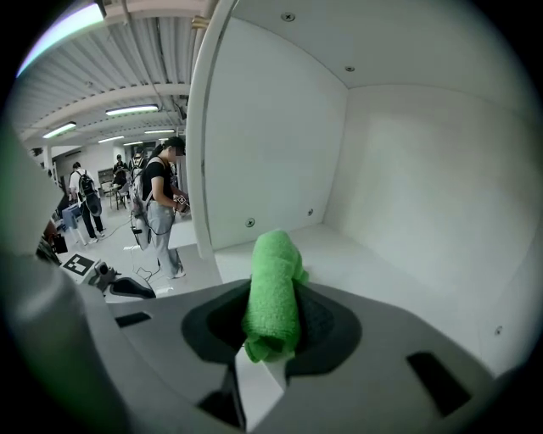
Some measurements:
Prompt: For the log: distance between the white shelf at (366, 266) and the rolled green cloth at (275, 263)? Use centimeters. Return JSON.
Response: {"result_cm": 17.0}

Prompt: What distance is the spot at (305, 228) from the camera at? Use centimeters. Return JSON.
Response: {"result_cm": 26.6}

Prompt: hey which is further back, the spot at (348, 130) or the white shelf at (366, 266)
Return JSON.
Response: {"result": "spot at (348, 130)"}

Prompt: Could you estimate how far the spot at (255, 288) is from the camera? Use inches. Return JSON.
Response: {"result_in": 3.2}

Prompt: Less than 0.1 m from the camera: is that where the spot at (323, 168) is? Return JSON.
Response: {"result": false}

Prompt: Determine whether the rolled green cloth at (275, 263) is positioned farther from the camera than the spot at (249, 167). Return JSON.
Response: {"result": false}

